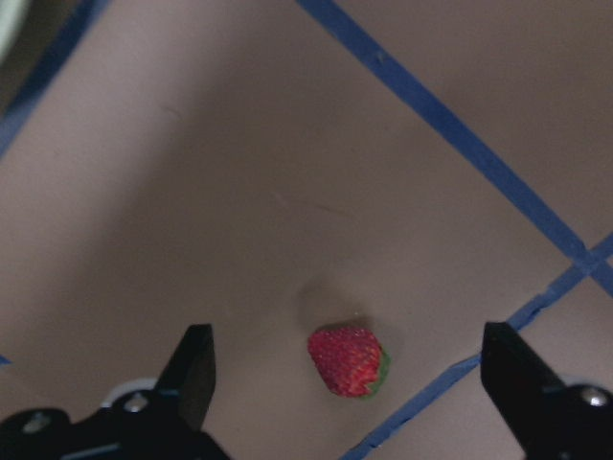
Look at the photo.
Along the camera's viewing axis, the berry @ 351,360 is 198 mm out.
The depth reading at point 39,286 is 217 mm.
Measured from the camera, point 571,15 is 173 mm away.
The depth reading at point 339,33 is 177 mm.
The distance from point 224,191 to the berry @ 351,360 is 93 mm.
